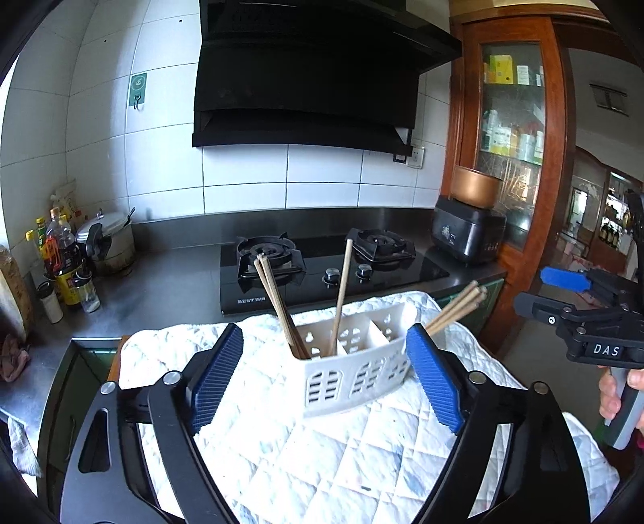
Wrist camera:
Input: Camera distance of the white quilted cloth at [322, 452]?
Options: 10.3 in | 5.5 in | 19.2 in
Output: 10.3 in
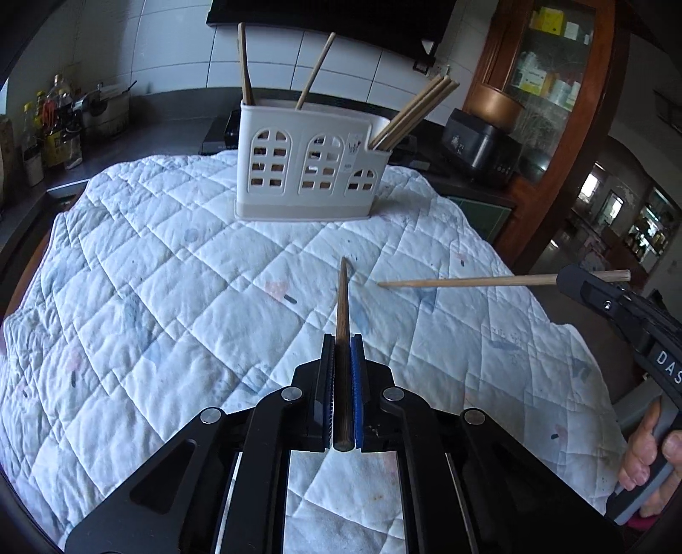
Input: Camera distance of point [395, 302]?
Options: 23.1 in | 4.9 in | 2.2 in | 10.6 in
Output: 10.6 in
